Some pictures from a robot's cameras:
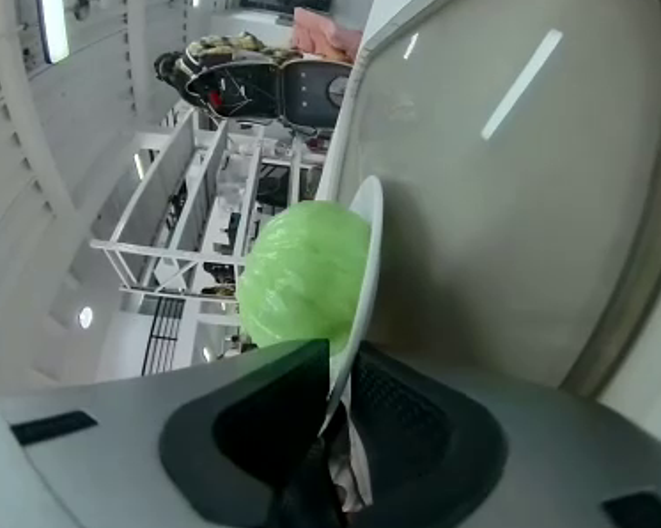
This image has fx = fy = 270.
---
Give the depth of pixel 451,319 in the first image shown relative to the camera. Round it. Estimated at 10 cm.
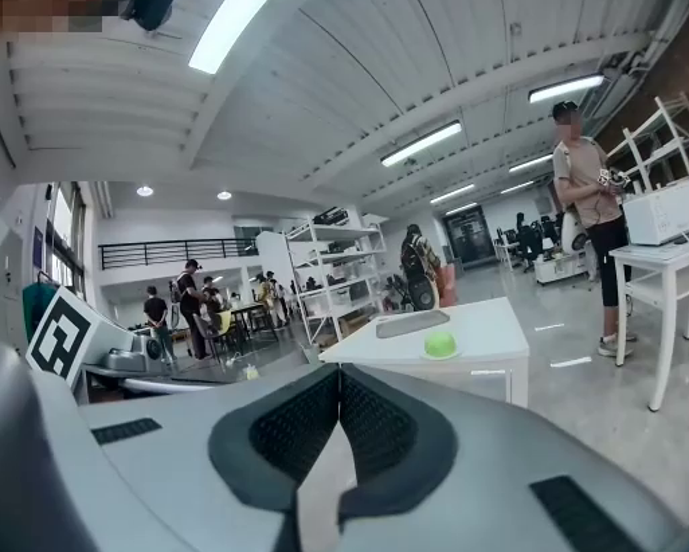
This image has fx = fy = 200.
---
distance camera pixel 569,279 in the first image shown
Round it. It's about 5 cm away.
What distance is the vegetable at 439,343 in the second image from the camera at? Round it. It's 59 cm away.
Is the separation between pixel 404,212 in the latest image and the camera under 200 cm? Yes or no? no
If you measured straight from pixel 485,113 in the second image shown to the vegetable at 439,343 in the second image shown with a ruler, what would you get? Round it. 368 cm
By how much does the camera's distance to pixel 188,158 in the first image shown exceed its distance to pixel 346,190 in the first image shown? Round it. 248 cm more distance.
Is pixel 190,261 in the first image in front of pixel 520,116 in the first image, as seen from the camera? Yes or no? no
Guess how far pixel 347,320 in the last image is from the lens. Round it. The camera is 294 cm from pixel 347,320 in the last image.
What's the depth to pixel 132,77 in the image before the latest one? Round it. Estimated at 252 cm.
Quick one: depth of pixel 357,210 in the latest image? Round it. It's about 465 cm away.
